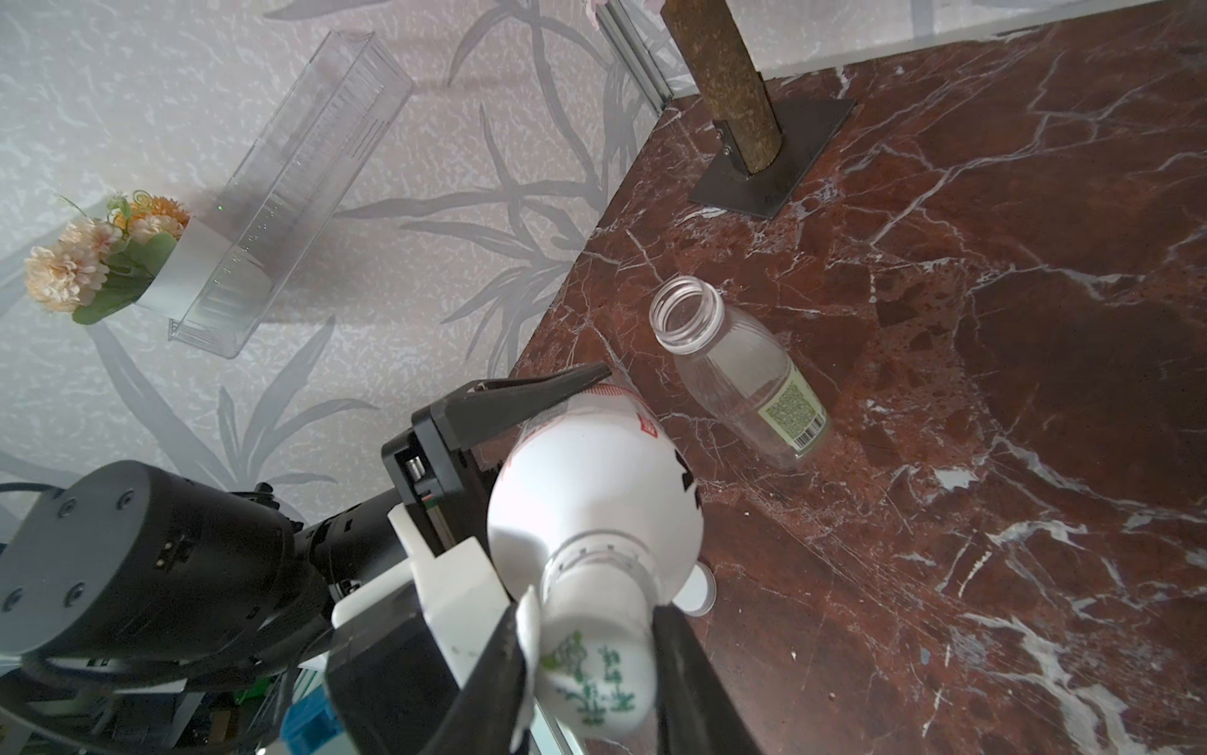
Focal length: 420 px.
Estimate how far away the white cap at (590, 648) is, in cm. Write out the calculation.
Real size ≈ 2.2 cm
Endpoints: (541, 647), (654, 651)
Size in the image = √((654 − 541)² + (651 − 647)²) = 113 px
Distance = focal length × real size / size in the image = 420 × 2.2 / 113 = 8.2 cm
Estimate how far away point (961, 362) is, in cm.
30.6
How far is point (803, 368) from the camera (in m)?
0.380
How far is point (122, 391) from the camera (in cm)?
50.2
